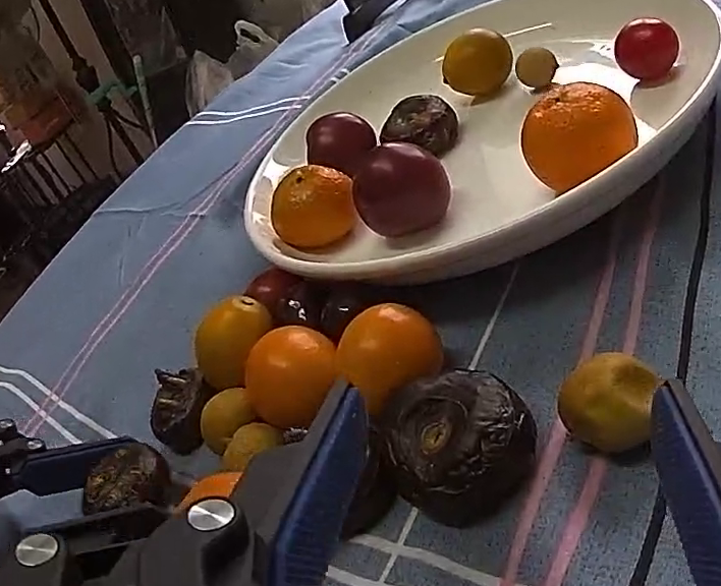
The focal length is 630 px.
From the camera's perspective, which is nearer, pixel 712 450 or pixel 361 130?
pixel 712 450

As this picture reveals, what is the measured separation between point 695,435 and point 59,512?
280 millimetres

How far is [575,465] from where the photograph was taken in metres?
0.161

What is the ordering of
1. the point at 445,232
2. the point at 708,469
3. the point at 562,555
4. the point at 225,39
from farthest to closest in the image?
the point at 225,39 → the point at 445,232 → the point at 562,555 → the point at 708,469

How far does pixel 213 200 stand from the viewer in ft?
1.483

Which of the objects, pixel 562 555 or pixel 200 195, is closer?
pixel 562 555

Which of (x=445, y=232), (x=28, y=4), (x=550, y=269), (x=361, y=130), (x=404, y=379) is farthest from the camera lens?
(x=28, y=4)

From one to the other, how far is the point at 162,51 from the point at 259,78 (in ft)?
4.511

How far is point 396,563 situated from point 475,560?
24mm

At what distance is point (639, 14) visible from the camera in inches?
11.79

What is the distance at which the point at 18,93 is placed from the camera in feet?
8.644

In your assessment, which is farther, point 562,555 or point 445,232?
point 445,232

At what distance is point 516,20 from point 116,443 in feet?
1.094

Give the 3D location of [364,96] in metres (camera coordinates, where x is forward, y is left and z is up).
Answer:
(0.396, 0.001, 0.127)

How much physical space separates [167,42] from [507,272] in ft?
5.841

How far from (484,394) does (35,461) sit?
0.617 ft

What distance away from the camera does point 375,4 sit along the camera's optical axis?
25.08 inches

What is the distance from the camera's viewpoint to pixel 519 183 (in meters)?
0.265

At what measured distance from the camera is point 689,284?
0.184 metres

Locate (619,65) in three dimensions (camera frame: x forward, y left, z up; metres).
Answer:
(0.296, -0.134, 0.121)

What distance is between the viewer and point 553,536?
0.149 metres

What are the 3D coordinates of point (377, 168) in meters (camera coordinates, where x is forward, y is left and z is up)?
(0.261, -0.006, 0.052)

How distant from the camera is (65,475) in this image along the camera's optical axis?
0.236 m
